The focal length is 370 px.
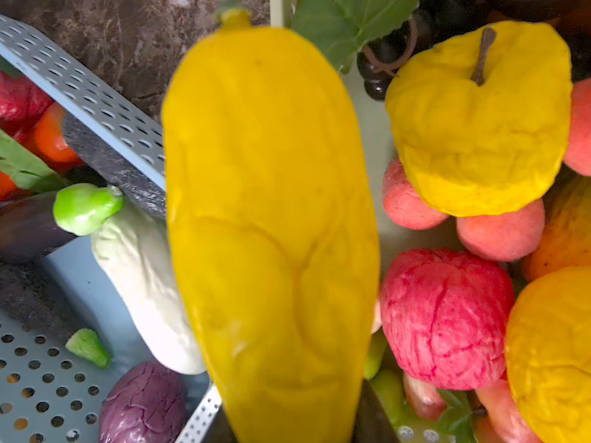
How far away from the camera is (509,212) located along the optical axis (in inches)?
5.91

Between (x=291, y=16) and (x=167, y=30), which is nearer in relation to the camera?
(x=291, y=16)

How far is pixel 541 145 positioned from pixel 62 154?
27.3cm

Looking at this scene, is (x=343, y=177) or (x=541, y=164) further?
(x=541, y=164)

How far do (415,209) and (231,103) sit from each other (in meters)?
0.149

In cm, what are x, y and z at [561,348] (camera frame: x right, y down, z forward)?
(9.4, 4.1, 13.0)

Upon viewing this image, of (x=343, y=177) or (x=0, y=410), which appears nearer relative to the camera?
(x=343, y=177)

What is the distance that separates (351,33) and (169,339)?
0.669 ft

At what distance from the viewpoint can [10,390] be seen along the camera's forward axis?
271 millimetres

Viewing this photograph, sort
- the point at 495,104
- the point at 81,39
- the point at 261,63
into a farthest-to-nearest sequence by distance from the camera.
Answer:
the point at 81,39 → the point at 495,104 → the point at 261,63

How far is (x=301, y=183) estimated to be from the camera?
0.061m

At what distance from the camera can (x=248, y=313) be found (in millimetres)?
61

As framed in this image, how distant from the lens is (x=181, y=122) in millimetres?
62

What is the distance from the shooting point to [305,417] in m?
0.066

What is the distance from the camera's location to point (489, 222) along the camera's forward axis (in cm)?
16.8

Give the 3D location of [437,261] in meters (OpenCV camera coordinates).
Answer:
(0.074, 0.019, 0.190)

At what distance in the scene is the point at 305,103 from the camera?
0.062m

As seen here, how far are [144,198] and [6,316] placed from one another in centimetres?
18.5

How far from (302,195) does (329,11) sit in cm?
10.5

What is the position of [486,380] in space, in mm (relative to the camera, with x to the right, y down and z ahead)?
(91, 70, 177)

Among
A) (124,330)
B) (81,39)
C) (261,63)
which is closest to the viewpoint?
(261,63)

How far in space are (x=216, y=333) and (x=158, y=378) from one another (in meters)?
0.243

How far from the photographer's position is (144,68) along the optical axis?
0.264m
